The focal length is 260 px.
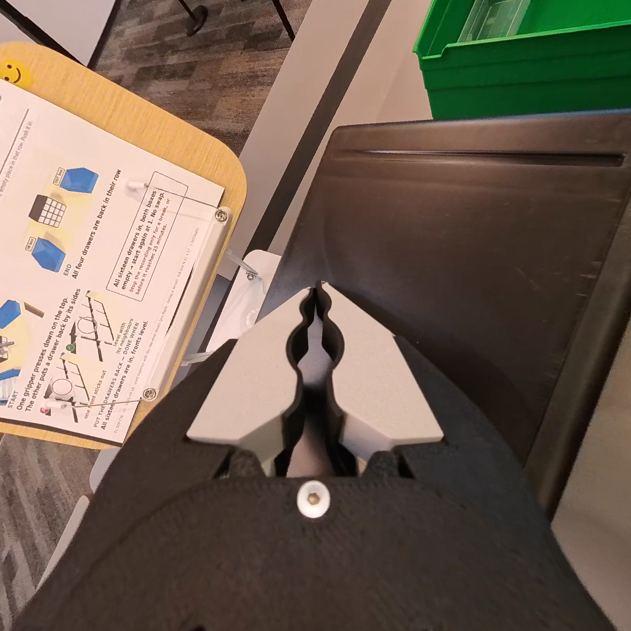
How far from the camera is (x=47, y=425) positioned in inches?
10.00

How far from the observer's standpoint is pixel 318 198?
16.5 centimetres

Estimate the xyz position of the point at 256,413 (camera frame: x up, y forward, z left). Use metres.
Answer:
(-0.026, 0.069, 0.015)

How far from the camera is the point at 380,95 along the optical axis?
1.375 ft

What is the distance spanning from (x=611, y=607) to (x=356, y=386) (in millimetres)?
349

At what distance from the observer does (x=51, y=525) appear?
5.675 ft

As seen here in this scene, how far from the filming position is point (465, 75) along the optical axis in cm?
29.3

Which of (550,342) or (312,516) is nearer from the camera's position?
(312,516)

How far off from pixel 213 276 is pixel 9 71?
0.765 ft

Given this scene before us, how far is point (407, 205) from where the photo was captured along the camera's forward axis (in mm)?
136

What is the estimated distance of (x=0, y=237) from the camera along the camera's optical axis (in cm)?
23.3

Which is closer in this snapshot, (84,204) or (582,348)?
(582,348)

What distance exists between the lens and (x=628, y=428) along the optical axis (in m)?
0.233

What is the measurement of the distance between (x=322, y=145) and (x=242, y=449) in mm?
507

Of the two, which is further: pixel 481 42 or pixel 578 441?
pixel 481 42

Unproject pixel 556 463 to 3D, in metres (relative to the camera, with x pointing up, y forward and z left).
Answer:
(-0.051, 0.092, -0.084)

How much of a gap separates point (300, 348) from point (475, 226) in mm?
95

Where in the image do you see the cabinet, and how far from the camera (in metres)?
(477, 256), 0.115 metres
